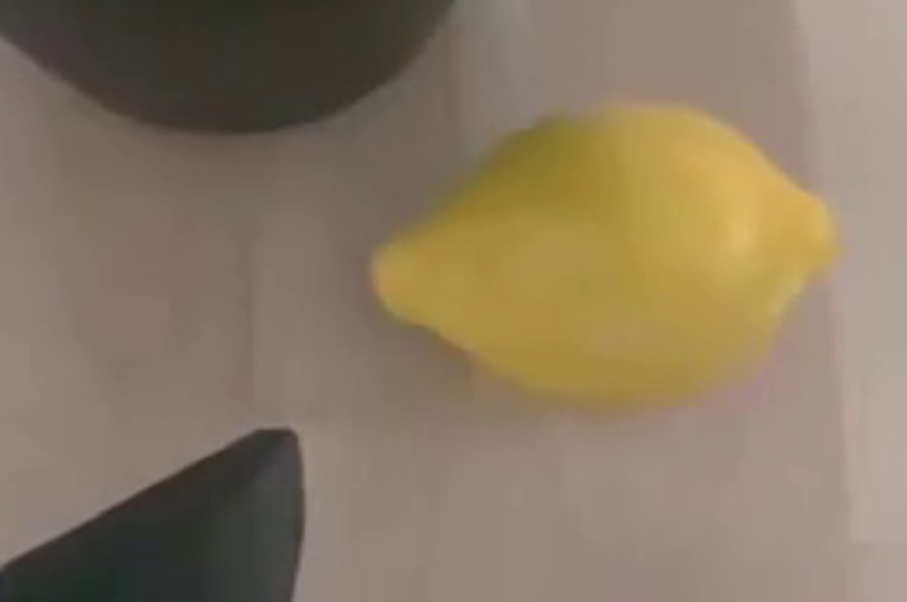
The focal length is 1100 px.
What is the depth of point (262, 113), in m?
0.171
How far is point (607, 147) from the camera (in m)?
0.153
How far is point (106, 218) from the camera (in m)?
0.174
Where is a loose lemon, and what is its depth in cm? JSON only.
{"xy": [614, 251], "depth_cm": 15.0}
